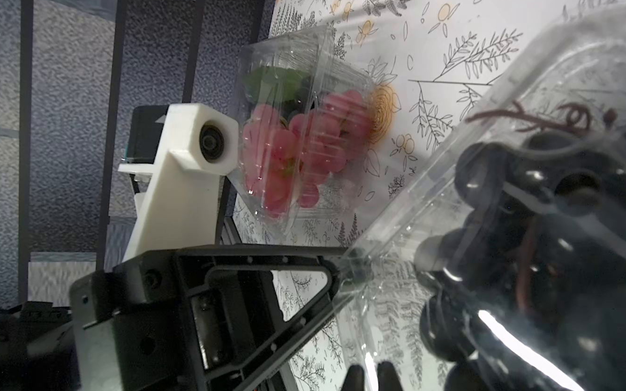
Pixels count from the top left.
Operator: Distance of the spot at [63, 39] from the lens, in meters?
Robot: The spot at [63, 39] sits about 0.492 meters away.
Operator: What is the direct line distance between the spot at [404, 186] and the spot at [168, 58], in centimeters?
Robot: They're about 47.9 centimeters apart.
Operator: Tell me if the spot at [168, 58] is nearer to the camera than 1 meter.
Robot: yes
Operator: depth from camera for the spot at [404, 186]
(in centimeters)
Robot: Depth: 19.6 centimeters.
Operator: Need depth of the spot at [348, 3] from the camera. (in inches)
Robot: Depth: 11.5 inches.
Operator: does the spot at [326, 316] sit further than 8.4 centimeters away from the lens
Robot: yes
